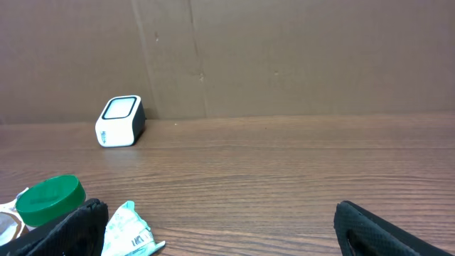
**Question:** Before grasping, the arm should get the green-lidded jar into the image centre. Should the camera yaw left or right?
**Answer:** left

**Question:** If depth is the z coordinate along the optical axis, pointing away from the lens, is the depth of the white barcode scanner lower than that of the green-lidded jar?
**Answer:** no

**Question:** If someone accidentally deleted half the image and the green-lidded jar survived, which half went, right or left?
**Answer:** right

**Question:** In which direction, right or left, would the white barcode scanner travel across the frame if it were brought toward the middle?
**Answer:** right

